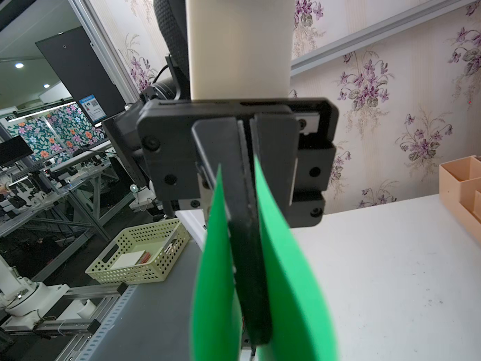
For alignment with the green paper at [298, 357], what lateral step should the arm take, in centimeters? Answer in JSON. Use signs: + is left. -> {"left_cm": -0.9}
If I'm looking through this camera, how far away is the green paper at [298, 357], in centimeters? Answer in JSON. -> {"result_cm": 5.0}
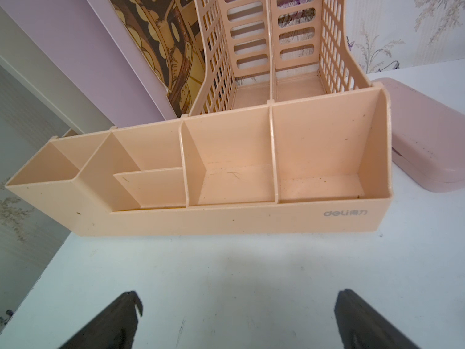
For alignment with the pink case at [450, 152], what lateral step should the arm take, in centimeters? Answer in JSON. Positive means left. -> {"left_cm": -18.7}
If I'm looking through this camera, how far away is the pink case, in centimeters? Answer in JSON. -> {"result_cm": 18.2}
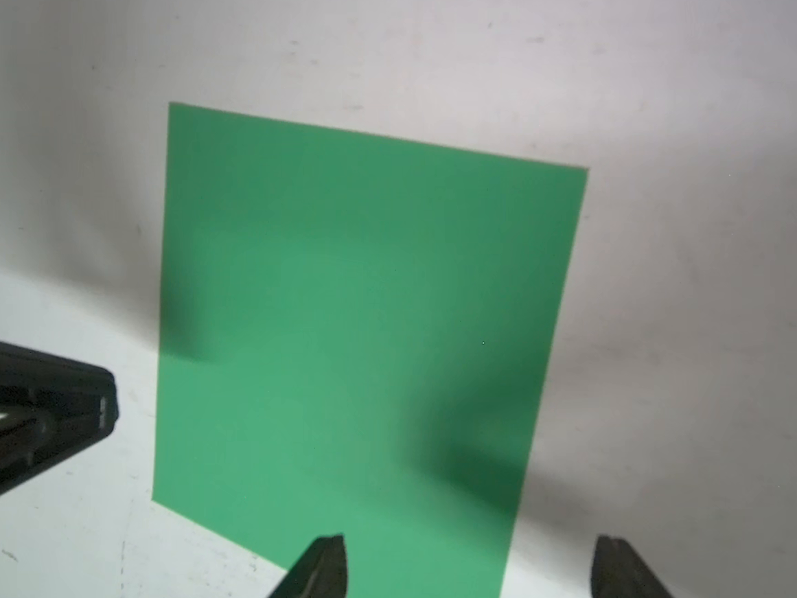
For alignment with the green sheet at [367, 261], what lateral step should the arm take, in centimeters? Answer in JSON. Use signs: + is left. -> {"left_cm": 2.4}
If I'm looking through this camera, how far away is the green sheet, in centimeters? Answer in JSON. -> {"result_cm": 11.5}
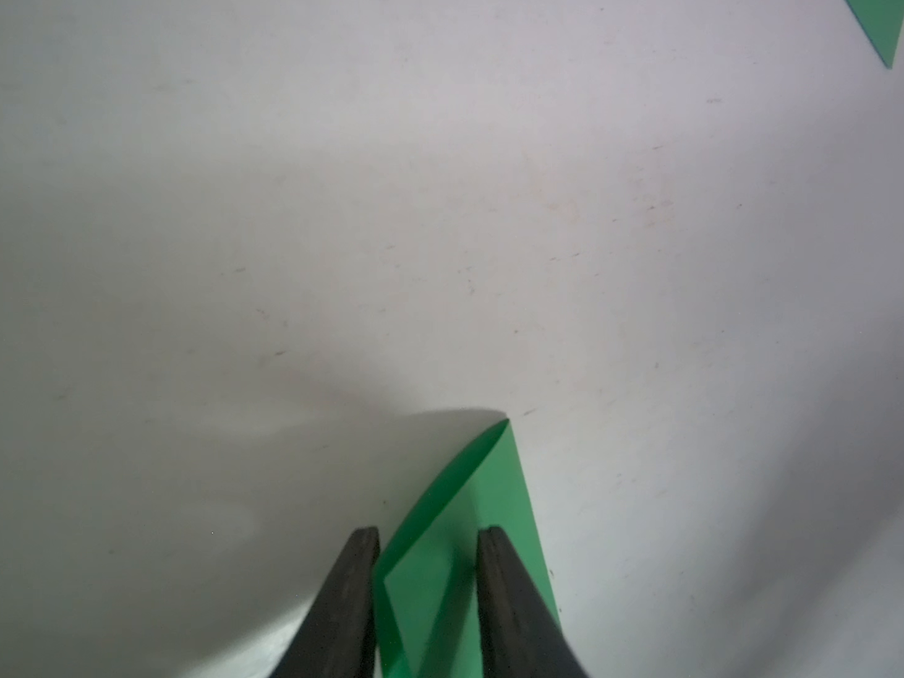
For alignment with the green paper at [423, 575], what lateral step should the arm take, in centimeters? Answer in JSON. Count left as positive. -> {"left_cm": 0.2}
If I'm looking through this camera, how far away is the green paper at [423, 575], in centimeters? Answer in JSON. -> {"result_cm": 9.2}
